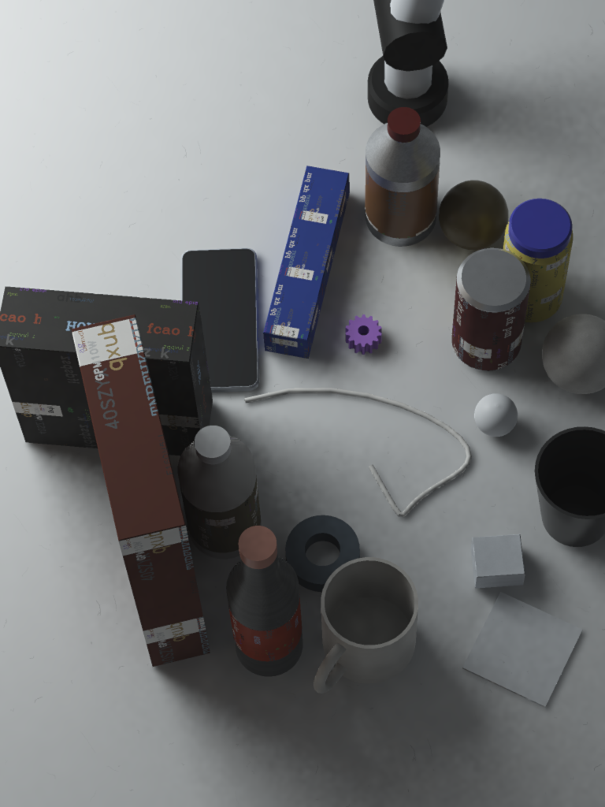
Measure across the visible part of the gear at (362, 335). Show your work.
True span ≈ 3.8 cm
Opposite edges: (362, 353), (364, 314)
Apparent span = √((364 - 362)² + (353 - 314)²) = 39 px
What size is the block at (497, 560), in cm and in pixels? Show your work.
True span ≈ 4.4 cm
Opposite edges: (472, 562), (522, 559)
Apparent span = √((522 - 472)² + (562 - 559)²) = 50 px
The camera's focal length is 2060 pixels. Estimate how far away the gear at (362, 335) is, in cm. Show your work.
Depth = focal length · true span / apparent span = 2060 · 3.8 / 39 = 200.7 cm
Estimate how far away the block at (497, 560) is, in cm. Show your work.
Depth = focal length · true span / apparent span = 2060 · 4.4 / 50 = 181.3 cm
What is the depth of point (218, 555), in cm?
185.6
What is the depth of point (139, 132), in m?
2.07
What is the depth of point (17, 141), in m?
2.07
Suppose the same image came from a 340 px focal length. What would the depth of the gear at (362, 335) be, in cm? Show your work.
Depth = focal length · true span / apparent span = 340 · 3.8 / 39 = 33.1 cm
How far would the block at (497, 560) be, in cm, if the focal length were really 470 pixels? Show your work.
Depth = focal length · true span / apparent span = 470 · 4.4 / 50 = 41.4 cm
